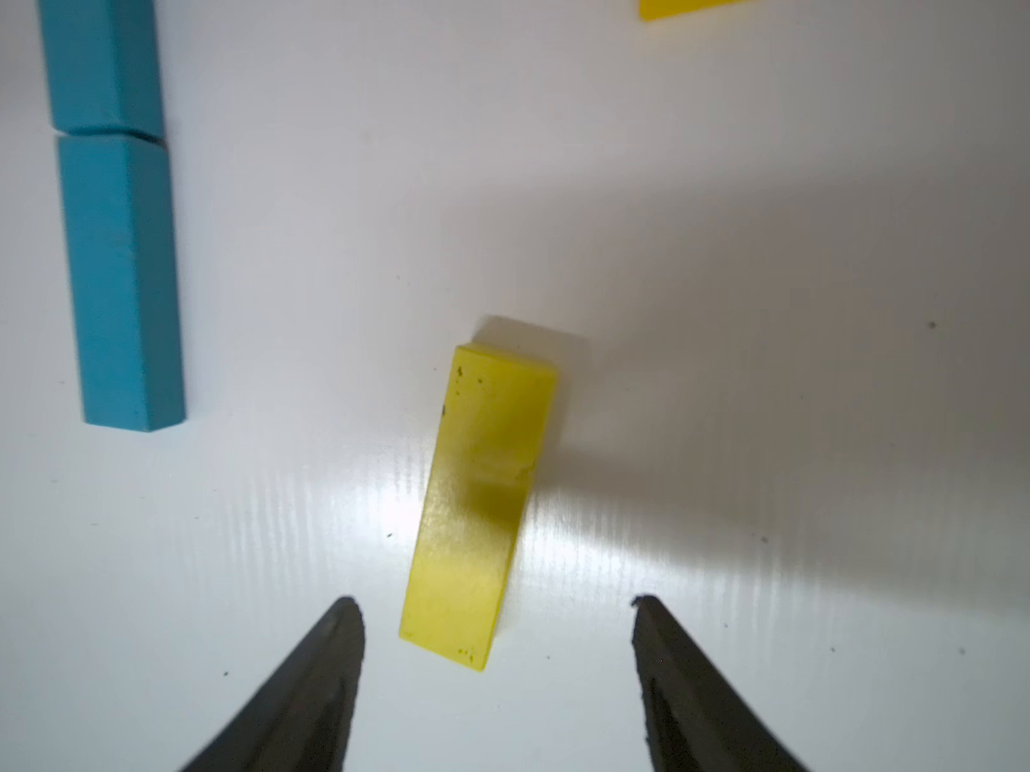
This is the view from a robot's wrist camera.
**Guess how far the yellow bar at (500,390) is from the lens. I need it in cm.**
11.7 cm

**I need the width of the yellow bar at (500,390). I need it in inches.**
1.1 in

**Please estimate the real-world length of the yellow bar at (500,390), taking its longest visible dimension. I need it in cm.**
8.9 cm

